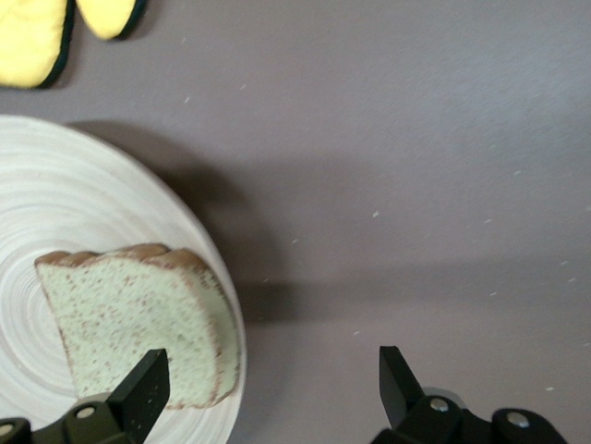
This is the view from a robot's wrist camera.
Input: Would the part of the plate at (x=75, y=194) be in the half of this photo touching the neighbouring image if the neighbour went on the left?
Output: yes
Input: To get the plate at (x=75, y=194) more centred, should the arm rotate the camera a bit left?
Output: yes
